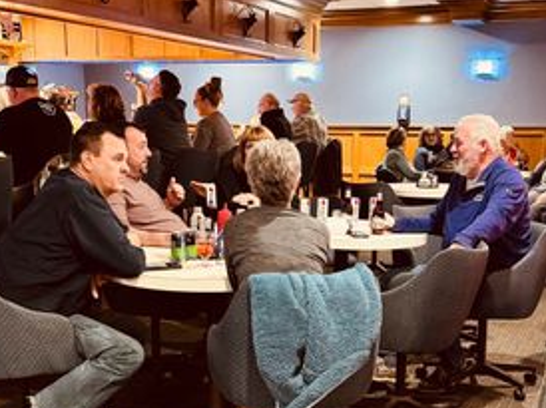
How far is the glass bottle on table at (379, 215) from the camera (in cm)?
383.0
